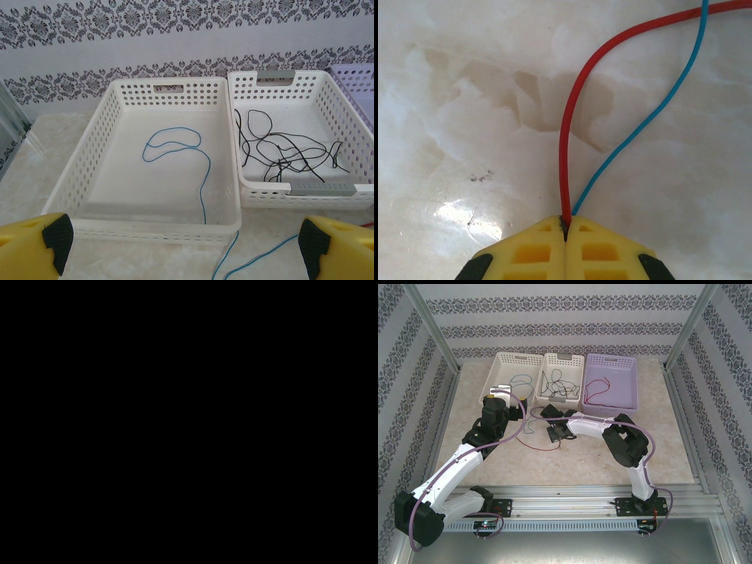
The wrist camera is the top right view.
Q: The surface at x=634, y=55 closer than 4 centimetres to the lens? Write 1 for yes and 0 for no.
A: 0
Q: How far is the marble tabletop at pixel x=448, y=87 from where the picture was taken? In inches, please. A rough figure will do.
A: About 4 inches.
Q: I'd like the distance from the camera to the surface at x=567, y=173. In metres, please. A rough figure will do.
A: About 0.09 metres.
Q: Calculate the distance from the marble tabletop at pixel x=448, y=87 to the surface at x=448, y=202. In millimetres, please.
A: About 47 millimetres.
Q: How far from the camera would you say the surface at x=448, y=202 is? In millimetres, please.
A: About 95 millimetres.
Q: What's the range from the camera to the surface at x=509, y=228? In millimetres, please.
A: About 96 millimetres.
